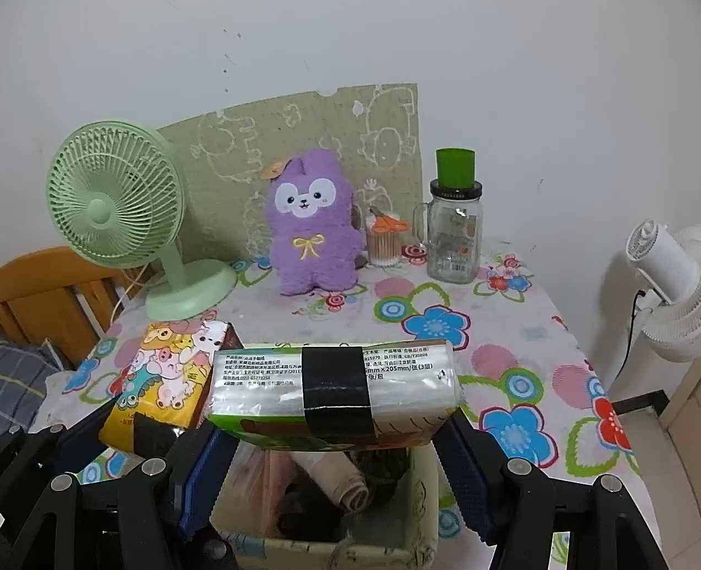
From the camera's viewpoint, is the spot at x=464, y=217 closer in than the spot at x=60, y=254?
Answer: Yes
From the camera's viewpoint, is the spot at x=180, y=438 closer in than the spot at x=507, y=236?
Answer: Yes
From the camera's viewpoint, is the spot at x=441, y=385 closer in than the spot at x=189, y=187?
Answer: Yes
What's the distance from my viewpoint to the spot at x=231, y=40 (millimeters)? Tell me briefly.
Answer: Around 417 millimeters.
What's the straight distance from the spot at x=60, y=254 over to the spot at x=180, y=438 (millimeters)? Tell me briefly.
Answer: Somewhere around 815 millimeters.
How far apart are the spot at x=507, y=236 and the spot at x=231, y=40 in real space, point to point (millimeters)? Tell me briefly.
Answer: Roughly 592 millimeters.
